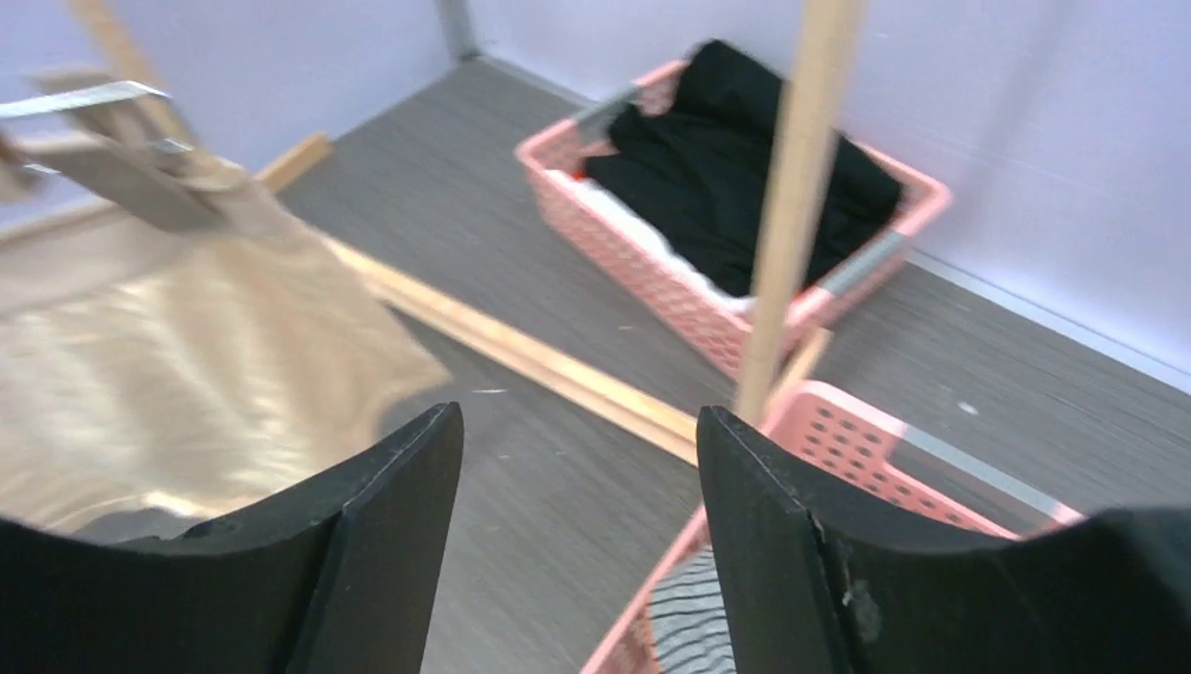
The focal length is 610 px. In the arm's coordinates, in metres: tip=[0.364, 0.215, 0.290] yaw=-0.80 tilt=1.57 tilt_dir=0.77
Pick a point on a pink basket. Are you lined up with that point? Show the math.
Pink basket: at (708, 326)
Going straight down, the gripper lands at: (615, 630)
Error right in the picture: about 0.074 m
Error up in the picture: about 0.214 m
Picture right, in the arm's axes = (cos(yaw), sin(yaw)) = (cos(-0.80), sin(-0.80)) = (0.697, -0.717)
Picture up, in the arm's axes = (-sin(yaw), cos(yaw)) = (0.717, 0.697)
Move = error right * picture right + error up * picture up = 0.074 * (0.697, -0.717) + 0.214 * (0.717, 0.697) = (0.205, 0.096) m
Goal = tip + move = (0.364, 0.215) + (0.205, 0.096) = (0.569, 0.311) m
Length of the move = sqrt(0.205^2 + 0.096^2) = 0.226 m
Lined up (within 0.02 m)? 0.226 >= 0.02, so no
